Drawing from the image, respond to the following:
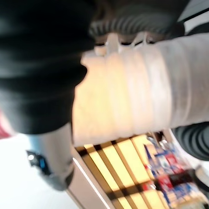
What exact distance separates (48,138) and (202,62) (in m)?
0.134

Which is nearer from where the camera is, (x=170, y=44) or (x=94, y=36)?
(x=94, y=36)

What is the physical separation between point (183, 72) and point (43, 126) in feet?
0.378

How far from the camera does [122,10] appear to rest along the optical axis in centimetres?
6.4

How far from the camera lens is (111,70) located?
12.7cm

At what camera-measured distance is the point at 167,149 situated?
33.16 inches

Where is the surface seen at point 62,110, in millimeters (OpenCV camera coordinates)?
(-19, 3, 62)

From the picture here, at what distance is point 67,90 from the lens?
59 millimetres

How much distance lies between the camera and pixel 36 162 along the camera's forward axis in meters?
0.073

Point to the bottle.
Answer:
[146, 100]

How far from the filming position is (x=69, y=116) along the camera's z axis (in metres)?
0.067

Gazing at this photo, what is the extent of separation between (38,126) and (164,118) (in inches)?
4.40

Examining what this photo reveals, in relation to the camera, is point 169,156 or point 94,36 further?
point 169,156

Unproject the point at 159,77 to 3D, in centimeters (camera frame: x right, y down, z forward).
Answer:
(4.8, -2.3, 12.0)

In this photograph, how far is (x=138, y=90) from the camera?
12.3 centimetres

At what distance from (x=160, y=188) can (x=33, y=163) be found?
2.352ft

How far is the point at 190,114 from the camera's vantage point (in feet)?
0.427

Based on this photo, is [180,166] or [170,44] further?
[180,166]
